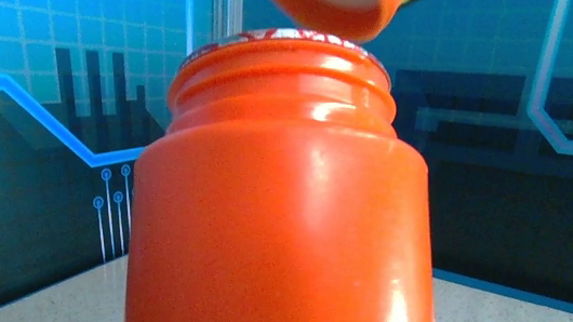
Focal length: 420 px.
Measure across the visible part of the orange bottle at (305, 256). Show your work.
Real span ≈ 4.5 cm
Endpoints: (130, 256), (429, 256)
Apparent span = 429 - 130 = 299 px
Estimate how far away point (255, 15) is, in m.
0.732
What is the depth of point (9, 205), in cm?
50.7
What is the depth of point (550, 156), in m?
0.563
